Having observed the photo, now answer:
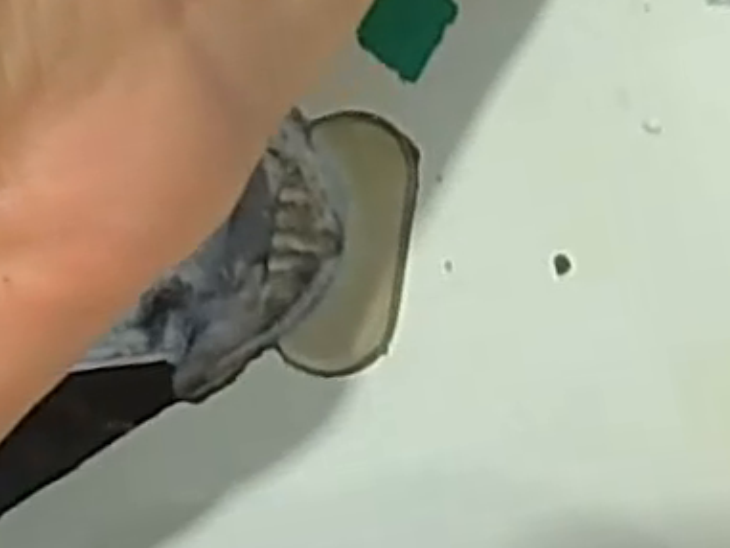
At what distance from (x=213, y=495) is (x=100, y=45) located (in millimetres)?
81

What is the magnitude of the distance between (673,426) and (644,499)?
12 millimetres

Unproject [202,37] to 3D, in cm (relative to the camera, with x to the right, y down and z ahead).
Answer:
(-1.7, -2.5, 13.0)

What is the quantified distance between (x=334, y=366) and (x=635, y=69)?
6.9cm

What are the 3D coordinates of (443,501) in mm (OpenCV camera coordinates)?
(11, 32, 185)

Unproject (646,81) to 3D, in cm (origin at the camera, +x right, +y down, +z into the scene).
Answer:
(4.4, -3.1, 20.8)

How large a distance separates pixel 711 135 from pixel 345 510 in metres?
0.08

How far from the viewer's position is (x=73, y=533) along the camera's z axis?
0.18m

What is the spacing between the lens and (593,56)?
0.21 meters

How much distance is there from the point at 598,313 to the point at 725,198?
0.093ft

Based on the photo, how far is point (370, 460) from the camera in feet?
0.61

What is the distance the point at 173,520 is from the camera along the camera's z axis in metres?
0.18

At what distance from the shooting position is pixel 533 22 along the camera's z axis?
0.21m

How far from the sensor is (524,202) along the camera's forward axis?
200 mm

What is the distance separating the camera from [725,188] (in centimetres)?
20.4

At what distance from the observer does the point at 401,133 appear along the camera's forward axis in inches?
7.89

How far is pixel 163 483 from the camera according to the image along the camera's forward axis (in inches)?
7.11
